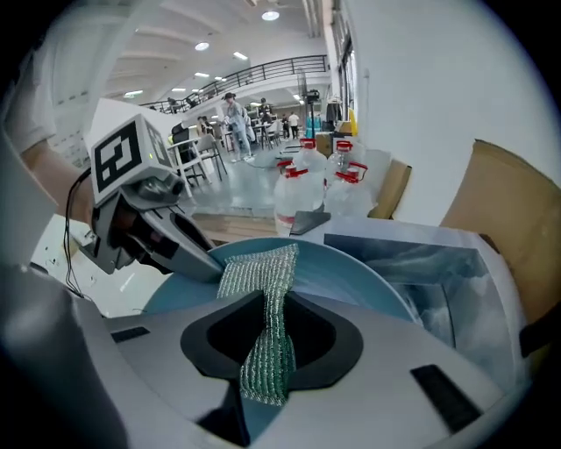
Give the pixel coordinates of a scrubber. (x=264, y=281)
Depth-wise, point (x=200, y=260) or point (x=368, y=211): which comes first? Point (x=200, y=260).
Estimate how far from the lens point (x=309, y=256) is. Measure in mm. About 132 millimeters.
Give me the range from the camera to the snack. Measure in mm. This image doesn't seem to have a snack in it.
